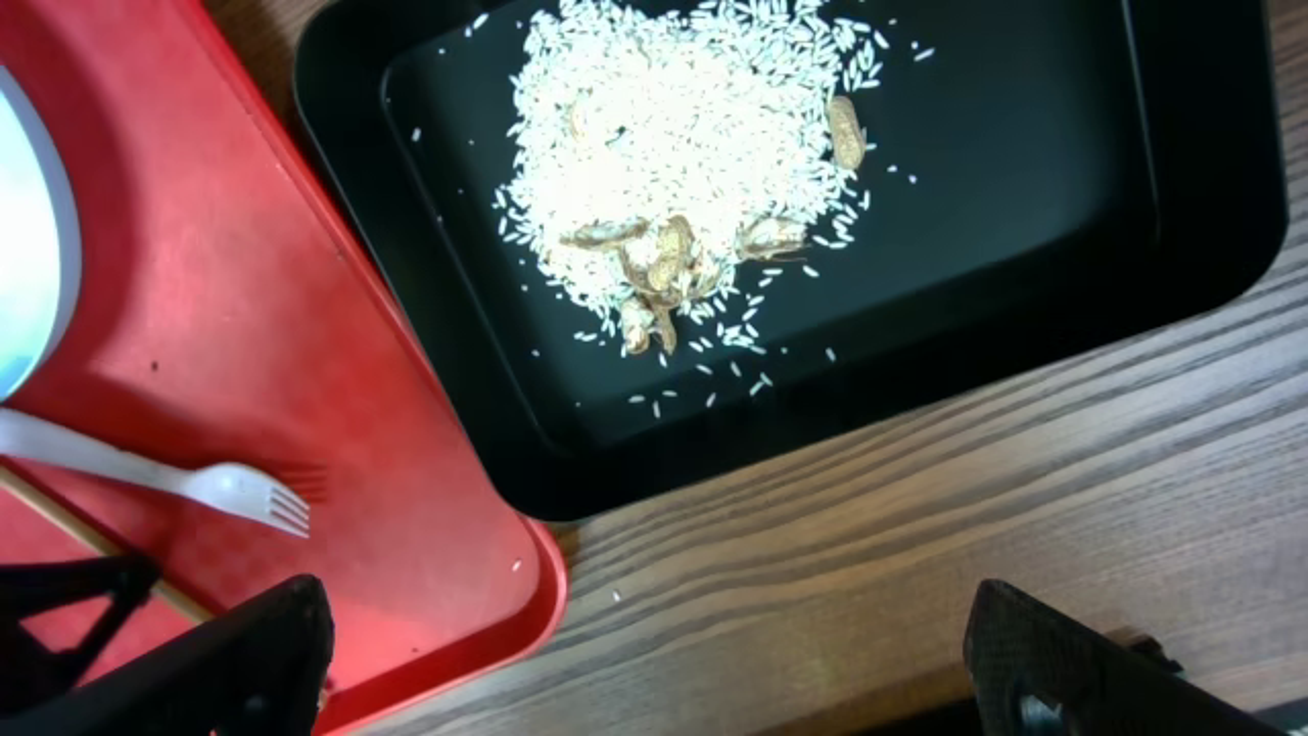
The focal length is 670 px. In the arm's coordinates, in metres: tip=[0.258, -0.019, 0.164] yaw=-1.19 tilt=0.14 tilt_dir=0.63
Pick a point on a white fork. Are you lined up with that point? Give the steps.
White fork: at (229, 487)
Where the gripper would land: (665, 328)
Error right in the image: about -0.190 m
Error up in the image: about -0.075 m
Image right, in the arm's axes = (cos(yaw), sin(yaw)) = (cos(-1.19), sin(-1.19)) = (0.372, -0.928)
Image up, in the arm's axes = (-sin(yaw), cos(yaw)) = (0.928, 0.372)
Move = error right * image right + error up * image up = -0.190 * (0.372, -0.928) + (-0.075) * (0.928, 0.372) = (-0.140, 0.148) m
Goal = tip + move = (0.258, -0.019) + (-0.140, 0.148) = (0.118, 0.129) m
Distance to move = sqrt((-0.140)^2 + 0.148^2) = 0.204 m
Lined up (within 0.02 m)? 0.204 >= 0.02, so no
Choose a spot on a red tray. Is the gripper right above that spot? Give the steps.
Red tray: at (238, 356)
Where the gripper would land: (665, 328)
Error right in the image: about -0.179 m
Error up in the image: about -0.017 m
Image right, in the arm's axes = (cos(yaw), sin(yaw)) = (cos(-1.19), sin(-1.19)) = (0.372, -0.928)
Image up, in the arm's axes = (-sin(yaw), cos(yaw)) = (0.928, 0.372)
Move = error right * image right + error up * image up = -0.179 * (0.372, -0.928) + (-0.017) * (0.928, 0.372) = (-0.082, 0.160) m
Goal = tip + move = (0.258, -0.019) + (-0.082, 0.160) = (0.176, 0.141) m
Distance to move = sqrt((-0.082)^2 + 0.160^2) = 0.180 m
Lined up (within 0.02 m)? 0.180 >= 0.02, so no
